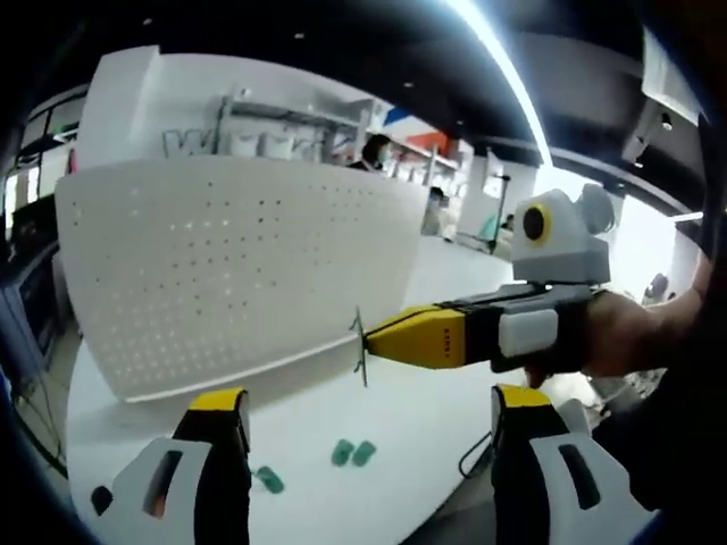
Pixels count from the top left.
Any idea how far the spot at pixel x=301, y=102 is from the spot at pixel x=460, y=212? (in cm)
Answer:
Taking depth into account, the spot at pixel x=301, y=102 and the spot at pixel x=460, y=212 are 396.6 centimetres apart.
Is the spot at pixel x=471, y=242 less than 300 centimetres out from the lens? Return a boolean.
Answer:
True
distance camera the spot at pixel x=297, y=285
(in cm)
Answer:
In camera coordinates, the spot at pixel x=297, y=285 has a depth of 40.0 centimetres.
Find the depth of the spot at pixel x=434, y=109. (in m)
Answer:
The spot at pixel x=434, y=109 has a depth from the camera of 3.165 metres.
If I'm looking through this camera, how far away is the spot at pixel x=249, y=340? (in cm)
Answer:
The distance between the lens and the spot at pixel x=249, y=340 is 37.0 centimetres.
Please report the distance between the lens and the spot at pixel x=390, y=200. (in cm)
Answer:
The spot at pixel x=390, y=200 sits 47.5 centimetres from the camera.
